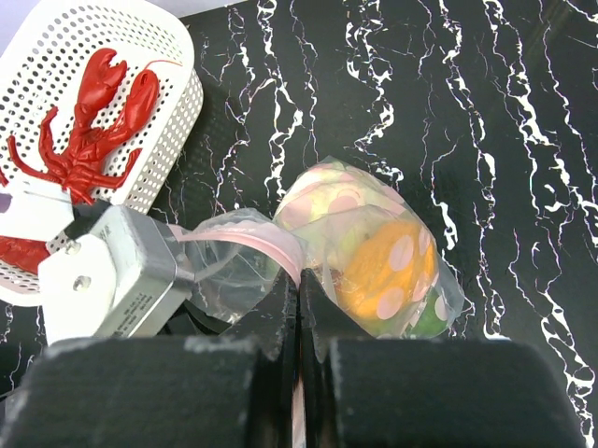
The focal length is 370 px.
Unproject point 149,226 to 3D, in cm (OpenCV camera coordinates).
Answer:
(-5.6, -0.1, 13.4)

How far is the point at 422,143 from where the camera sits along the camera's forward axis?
1.366ft

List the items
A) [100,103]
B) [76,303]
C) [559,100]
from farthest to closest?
[100,103]
[559,100]
[76,303]

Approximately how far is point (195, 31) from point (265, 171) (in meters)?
0.231

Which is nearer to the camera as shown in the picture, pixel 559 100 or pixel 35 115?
pixel 559 100

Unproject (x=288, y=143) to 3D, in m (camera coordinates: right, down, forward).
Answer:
(-0.018, -0.103, 0.445)

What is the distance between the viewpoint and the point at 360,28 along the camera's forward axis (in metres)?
0.454

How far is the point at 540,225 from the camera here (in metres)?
0.380

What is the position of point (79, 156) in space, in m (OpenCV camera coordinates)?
(-0.269, -0.087, 0.438)

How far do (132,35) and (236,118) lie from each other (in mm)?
177

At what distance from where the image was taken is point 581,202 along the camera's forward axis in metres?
0.377

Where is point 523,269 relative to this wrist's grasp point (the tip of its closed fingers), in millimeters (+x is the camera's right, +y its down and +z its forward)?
(231, 23, 227)

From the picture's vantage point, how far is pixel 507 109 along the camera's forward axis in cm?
40.6

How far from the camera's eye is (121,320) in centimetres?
11.6

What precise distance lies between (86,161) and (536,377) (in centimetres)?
50.8

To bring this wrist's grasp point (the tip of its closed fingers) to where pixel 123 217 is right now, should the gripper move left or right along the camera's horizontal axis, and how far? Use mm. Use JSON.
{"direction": "left", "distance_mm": 61}

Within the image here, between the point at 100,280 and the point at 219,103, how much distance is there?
1.319 feet

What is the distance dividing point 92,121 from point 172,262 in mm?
445

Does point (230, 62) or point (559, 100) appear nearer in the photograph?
point (559, 100)

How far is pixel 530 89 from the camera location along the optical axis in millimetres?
406

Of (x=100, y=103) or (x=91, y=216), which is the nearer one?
(x=91, y=216)

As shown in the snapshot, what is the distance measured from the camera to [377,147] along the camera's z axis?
0.425 m

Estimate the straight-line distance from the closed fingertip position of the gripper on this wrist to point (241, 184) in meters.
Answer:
0.315

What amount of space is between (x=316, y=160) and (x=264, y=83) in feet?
0.410

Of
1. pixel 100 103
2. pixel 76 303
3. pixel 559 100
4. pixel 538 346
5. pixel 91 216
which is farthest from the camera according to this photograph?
pixel 100 103

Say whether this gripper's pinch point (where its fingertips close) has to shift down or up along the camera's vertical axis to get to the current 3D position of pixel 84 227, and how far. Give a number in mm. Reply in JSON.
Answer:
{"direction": "up", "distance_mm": 20}

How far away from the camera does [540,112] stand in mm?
400
